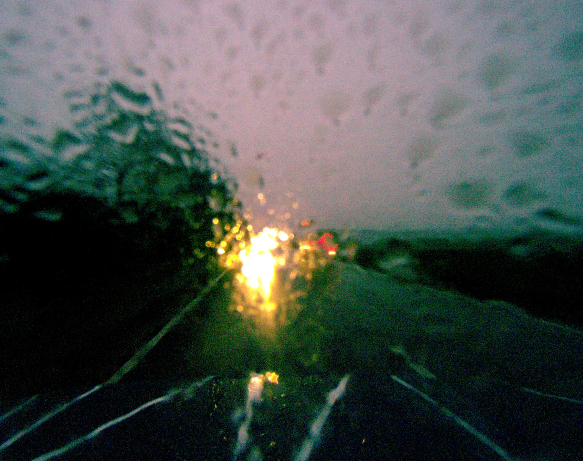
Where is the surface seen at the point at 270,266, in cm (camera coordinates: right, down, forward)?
(-128, 207, 1509)

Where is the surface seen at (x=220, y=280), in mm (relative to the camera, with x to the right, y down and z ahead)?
(-3000, 2078, 10711)

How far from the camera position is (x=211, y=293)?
26.5ft

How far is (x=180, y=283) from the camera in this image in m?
11.0

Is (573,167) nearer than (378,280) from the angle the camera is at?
Yes

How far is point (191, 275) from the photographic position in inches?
545

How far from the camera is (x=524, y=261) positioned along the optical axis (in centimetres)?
2684

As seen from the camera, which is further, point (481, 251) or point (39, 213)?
point (481, 251)

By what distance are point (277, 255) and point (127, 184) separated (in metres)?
14.3

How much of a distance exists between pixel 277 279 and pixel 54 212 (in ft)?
26.1

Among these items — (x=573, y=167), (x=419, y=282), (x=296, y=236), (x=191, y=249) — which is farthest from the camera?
(x=191, y=249)

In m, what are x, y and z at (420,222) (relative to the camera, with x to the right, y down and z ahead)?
(0.98, -0.06, 2.23)

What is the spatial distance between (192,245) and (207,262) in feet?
44.1

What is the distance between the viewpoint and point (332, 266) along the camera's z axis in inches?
571

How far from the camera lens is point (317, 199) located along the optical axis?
8.67 ft

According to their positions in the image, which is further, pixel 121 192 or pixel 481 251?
pixel 481 251

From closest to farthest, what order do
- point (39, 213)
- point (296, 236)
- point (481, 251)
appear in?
point (296, 236)
point (39, 213)
point (481, 251)

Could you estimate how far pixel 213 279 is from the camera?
11158mm

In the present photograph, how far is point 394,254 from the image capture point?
37.2m

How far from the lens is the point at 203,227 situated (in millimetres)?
36562

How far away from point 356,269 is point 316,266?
6.69 feet

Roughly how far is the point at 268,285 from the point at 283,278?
5.33ft

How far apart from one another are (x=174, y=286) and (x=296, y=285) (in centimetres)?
514
